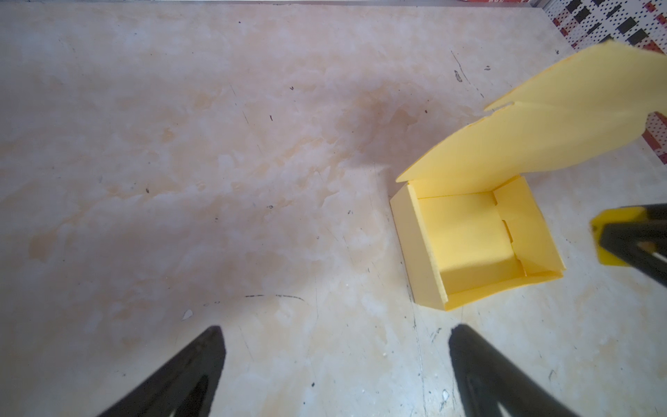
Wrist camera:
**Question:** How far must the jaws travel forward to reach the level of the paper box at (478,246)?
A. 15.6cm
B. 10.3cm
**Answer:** A

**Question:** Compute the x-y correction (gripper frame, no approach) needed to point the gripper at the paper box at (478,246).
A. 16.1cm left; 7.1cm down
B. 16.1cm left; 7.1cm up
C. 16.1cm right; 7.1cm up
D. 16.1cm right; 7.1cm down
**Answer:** D

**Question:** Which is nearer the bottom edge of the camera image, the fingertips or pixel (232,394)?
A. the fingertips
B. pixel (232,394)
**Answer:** B

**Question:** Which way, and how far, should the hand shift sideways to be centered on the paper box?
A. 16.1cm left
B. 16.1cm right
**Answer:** B

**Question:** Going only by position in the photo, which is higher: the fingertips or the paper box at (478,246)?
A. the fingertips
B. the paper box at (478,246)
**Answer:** B

